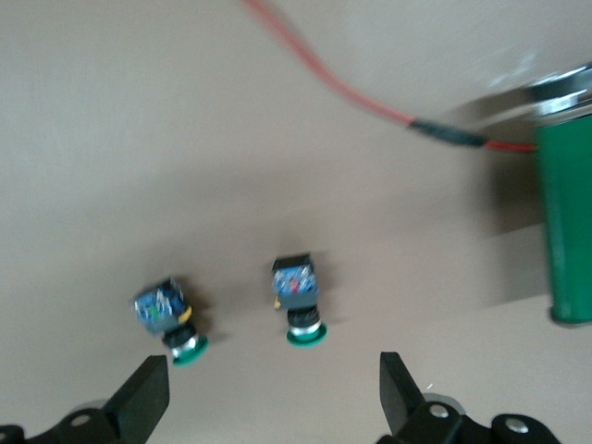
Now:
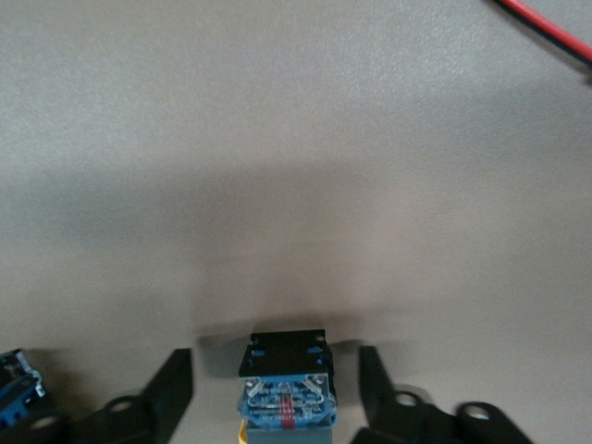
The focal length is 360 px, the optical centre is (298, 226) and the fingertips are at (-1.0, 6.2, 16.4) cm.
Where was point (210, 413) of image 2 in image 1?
[260, 300]
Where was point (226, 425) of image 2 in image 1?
[268, 304]
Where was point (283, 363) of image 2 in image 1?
[290, 265]
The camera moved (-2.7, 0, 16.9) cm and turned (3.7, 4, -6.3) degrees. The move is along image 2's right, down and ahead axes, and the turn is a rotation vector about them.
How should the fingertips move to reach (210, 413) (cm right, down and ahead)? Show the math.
In image 1: (260, 300)
Lens distortion: small
With the camera's turn undone = (260, 300) rotated by (-3.7, -4, 6.3) degrees = (224, 319)
Disparity in y = 319 - 413 = -94 px
Pixels from centre = 319 - 226 = 93 px
Depth = (focal length * move down - pixels from centre * move ahead) / disparity = (360 * 0 - 93 * 16.9) / (-94) = (0 - 1571.7) / (-94) = -1571.7 / (-94) = 16.7 cm
Right of the camera = (x - centre x) * depth / focal length = (210 - 298) * 16.7 / 360 = -4.1 cm
Down from the camera = (y - centre y) * depth / focal length = (413 - 226) * 16.7 / 360 = 8.7 cm
Offset = (right, down, depth) - fingertips = (-4.1, 8.7, 16.7) - (-1.0, 6.2, 16.4) = (-3.1, 2.5, 0.3) cm
Is that point where the fingertips would close? no
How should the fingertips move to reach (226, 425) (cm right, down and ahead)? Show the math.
In image 1: (268, 304)
Lens distortion: small
With the camera's turn undone = (268, 304) rotated by (-3.7, -4, 6.3) degrees = (232, 324)
Disparity in y = 324 - 425 = -101 px
Pixels from centre = 324 - 226 = 98 px
Depth = (focal length * move down - pixels from centre * move ahead) / disparity = (360 * 0 - 98 * 16.9) / (-101) = (0 - 1656.2) / (-101) = -1656.2 / (-101) = 16.4 cm
Right of the camera: about -3.4 cm
Down from the camera: about 9.2 cm
Offset = (right, down, depth) - fingertips = (-3.4, 9.2, 16.4) - (-1.0, 6.2, 16.4) = (-2.4, 3.0, 0.0) cm
Is that point where the fingertips would close? no
